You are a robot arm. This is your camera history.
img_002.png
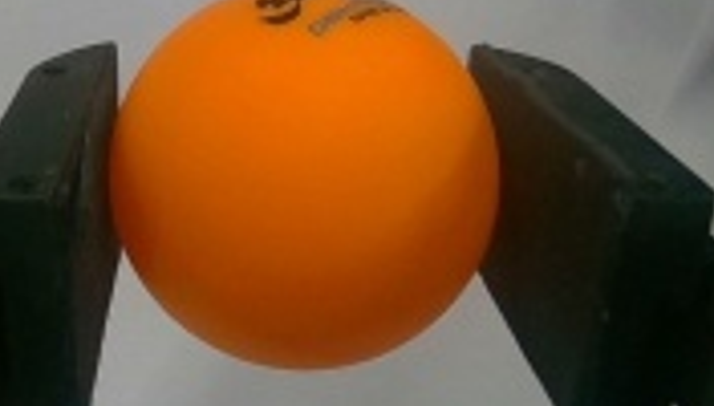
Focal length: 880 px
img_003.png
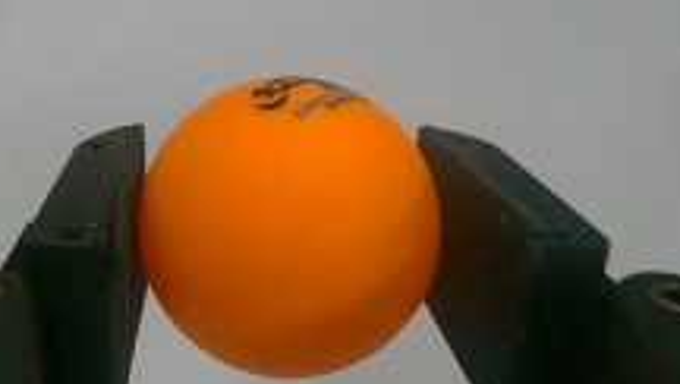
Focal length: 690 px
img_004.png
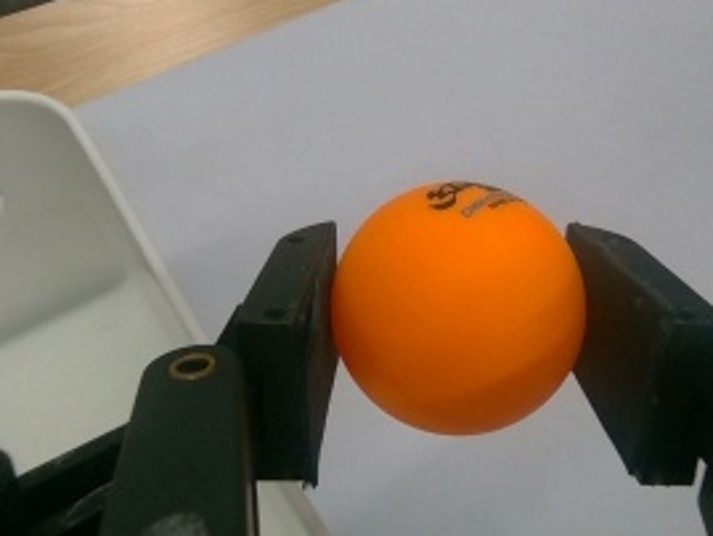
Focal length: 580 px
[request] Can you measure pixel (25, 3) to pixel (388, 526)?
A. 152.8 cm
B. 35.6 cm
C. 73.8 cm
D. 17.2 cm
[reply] A.
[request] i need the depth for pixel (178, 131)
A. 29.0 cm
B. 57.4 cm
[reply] A.
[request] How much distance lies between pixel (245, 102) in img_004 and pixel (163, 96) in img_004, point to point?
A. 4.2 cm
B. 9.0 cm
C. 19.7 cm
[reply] A.
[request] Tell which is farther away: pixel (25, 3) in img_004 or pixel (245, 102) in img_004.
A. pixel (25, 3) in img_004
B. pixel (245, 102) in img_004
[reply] A.
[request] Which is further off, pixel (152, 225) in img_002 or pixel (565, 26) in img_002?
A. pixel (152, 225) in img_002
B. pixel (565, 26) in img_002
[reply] B.
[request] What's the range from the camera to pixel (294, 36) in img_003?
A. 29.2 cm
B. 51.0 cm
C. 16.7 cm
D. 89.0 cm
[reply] A.
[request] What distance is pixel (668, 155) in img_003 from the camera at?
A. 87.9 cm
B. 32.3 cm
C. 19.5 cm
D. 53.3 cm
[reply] B.
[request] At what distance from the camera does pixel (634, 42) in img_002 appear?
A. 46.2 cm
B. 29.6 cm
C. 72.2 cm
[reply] B.
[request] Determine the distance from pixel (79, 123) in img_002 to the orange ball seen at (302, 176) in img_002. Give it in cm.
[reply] 2.3 cm
